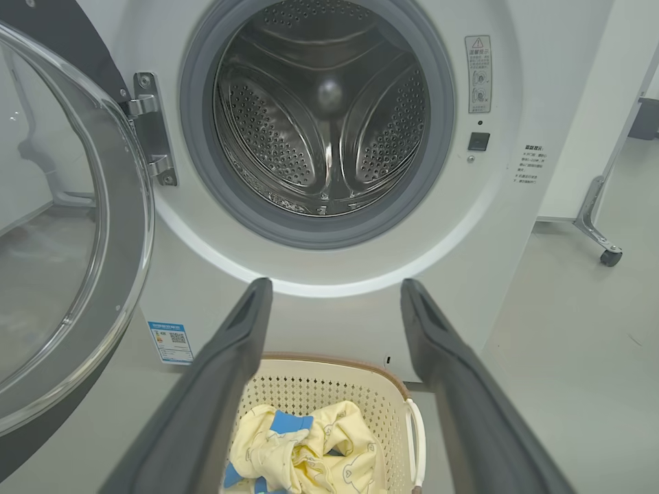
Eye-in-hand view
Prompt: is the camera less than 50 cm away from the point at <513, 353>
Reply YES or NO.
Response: NO

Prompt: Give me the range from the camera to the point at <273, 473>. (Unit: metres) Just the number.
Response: 0.423

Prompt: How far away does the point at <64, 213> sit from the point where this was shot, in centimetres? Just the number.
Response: 30.4

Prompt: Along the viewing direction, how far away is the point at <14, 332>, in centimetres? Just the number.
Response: 27.7

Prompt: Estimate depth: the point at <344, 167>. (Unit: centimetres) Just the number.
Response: 45.3

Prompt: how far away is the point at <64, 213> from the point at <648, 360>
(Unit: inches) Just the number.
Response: 41.3

